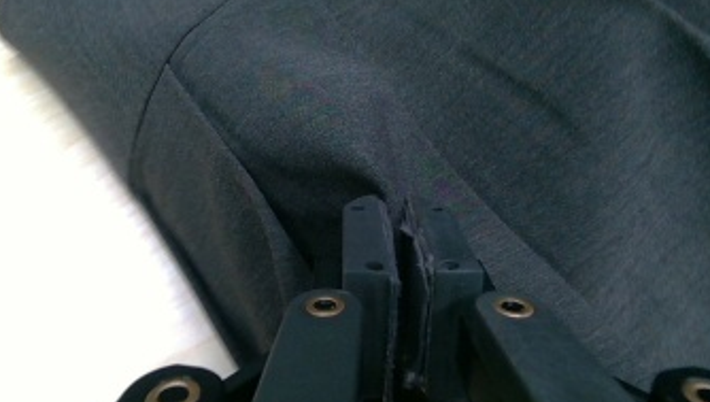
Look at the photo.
estimated depth of the surface at (279, 166): 143 millimetres
depth reading for the surface at (547, 37): 189 millimetres
true distance the surface at (547, 37) to the surface at (149, 332): 194 millimetres
